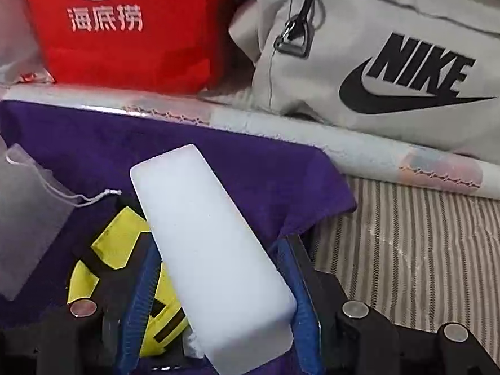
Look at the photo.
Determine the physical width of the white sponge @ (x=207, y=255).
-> 3.1 centimeters
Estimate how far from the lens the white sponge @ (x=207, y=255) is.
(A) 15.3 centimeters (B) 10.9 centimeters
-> (B) 10.9 centimeters
